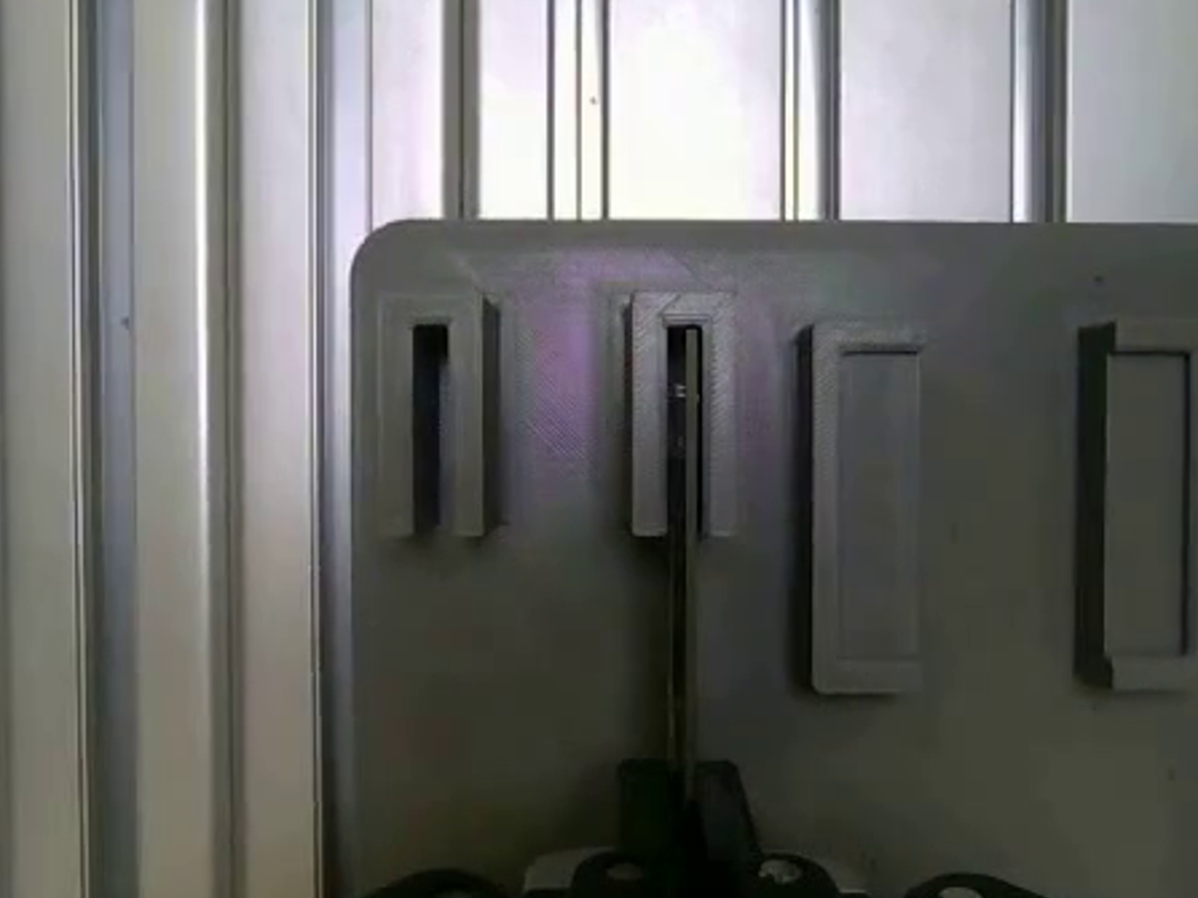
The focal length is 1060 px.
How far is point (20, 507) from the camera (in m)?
0.178
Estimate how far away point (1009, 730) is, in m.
0.173
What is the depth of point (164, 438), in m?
0.178
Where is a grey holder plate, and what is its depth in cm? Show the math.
Location: (931, 644)
Endpoints: (892, 893), (902, 225)
Span in pixels = sqrt((902 - 892)**2 + (893 - 225)**2) = 668 px
Actual span ~ 11.0 cm
Distance from the camera = focal length * actual span / span in pixels = 1060 * 11.0 / 668 = 17.5 cm
